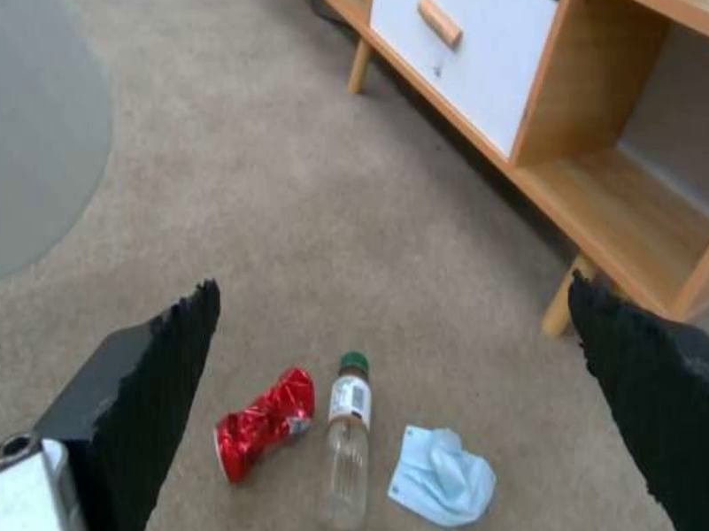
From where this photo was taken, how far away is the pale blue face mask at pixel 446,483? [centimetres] 50.6
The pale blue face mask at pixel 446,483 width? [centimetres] 11.7
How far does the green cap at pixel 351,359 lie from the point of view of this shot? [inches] 22.4
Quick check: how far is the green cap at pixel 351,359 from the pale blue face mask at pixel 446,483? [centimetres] 16.5
